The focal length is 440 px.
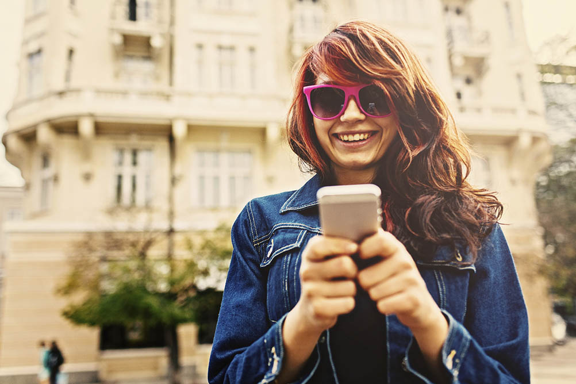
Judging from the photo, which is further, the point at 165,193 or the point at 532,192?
the point at 532,192

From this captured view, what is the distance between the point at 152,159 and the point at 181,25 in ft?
13.2

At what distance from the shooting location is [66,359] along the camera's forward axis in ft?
35.9

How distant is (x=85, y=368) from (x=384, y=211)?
11970 millimetres

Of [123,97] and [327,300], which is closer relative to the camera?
[327,300]

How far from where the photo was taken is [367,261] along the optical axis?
28.0 inches

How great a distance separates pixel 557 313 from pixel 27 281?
76.4 feet

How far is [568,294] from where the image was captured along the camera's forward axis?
11.2 metres

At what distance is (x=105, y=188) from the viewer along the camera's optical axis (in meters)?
12.2

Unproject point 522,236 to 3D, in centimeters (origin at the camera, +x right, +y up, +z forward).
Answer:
(739, -140, 1398)

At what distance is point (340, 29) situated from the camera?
42.5 inches

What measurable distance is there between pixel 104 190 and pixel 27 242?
224 cm

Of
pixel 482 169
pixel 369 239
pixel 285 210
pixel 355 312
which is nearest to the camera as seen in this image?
pixel 369 239

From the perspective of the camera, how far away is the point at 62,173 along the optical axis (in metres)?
12.0

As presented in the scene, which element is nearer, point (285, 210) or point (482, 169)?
point (285, 210)

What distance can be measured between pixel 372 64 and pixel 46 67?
13.7 m

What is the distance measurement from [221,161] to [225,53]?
333 centimetres

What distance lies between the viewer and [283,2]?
1441cm

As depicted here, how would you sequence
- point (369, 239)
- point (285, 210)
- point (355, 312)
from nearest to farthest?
point (369, 239) < point (355, 312) < point (285, 210)

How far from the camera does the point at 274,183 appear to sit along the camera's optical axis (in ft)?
42.3

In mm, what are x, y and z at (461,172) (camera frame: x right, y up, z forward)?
(416, 46, 1065)

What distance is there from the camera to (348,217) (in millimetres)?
641

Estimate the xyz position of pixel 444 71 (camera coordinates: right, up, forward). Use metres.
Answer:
(5.09, 3.92, 14.45)
